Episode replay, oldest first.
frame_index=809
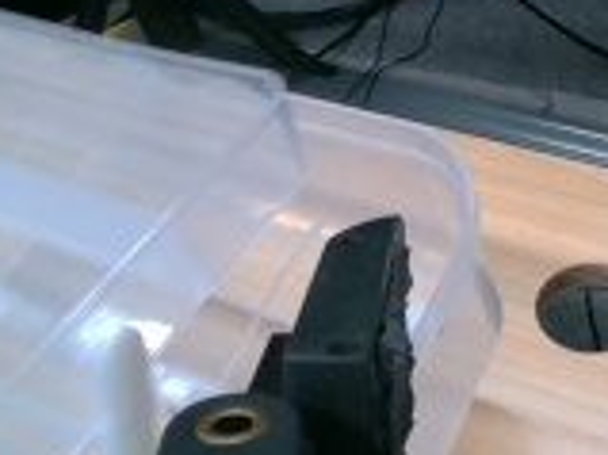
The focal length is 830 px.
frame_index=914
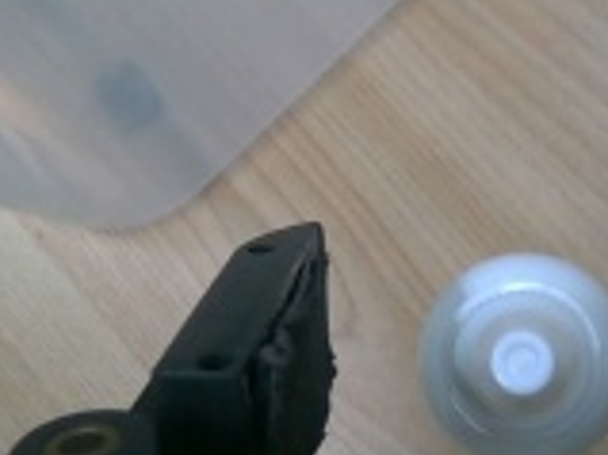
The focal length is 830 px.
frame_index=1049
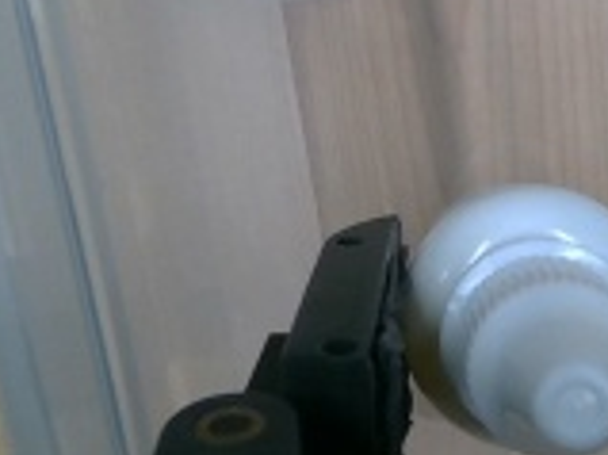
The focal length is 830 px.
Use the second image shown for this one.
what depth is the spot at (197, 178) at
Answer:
Estimated at 181 mm.
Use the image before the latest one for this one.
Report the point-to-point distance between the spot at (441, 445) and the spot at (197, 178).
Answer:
It's about 75 mm.
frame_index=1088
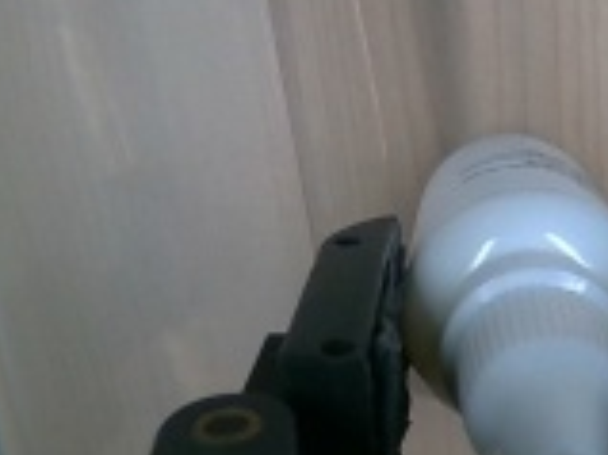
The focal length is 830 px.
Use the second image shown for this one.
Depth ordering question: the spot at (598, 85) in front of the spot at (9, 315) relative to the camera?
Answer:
yes
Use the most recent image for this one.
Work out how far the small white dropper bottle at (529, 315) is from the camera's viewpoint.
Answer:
About 77 mm from the camera.
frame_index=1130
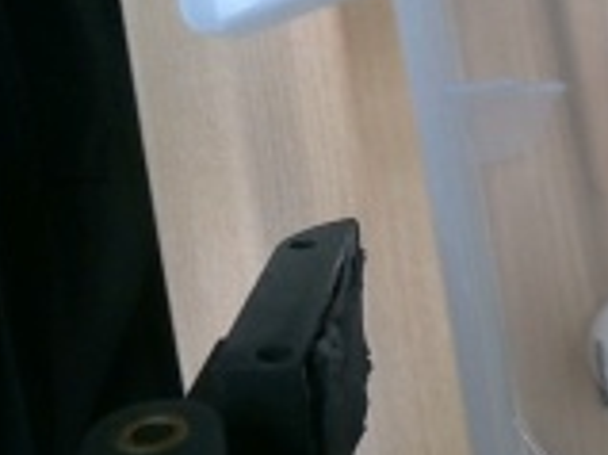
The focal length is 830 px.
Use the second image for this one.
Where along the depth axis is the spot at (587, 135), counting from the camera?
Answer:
I'd say 161 mm.
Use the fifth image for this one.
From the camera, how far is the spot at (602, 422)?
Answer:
Depth: 212 mm.
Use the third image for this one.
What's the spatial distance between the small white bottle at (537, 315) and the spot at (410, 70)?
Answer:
Just about 96 mm.
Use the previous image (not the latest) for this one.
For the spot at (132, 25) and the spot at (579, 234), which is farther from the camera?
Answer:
My answer is the spot at (132, 25).
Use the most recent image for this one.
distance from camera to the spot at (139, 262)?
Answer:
298 mm or so.
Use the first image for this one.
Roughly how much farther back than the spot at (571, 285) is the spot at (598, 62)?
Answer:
The spot at (598, 62) is farther by 1057 mm.
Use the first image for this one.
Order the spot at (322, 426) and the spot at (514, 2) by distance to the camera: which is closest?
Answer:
It looks like the spot at (322, 426) is nearer.
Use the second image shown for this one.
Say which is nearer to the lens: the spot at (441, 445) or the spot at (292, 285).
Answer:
The spot at (292, 285) is closer.
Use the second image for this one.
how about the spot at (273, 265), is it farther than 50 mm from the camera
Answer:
yes
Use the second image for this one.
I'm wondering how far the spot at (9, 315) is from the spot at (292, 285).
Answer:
It's about 119 mm.
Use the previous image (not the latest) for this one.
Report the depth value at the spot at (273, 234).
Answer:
Looks like 158 mm.
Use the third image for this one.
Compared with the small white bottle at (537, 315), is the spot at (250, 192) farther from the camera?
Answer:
yes
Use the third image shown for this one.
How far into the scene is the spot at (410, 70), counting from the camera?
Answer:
The camera is 165 mm from the spot at (410, 70).
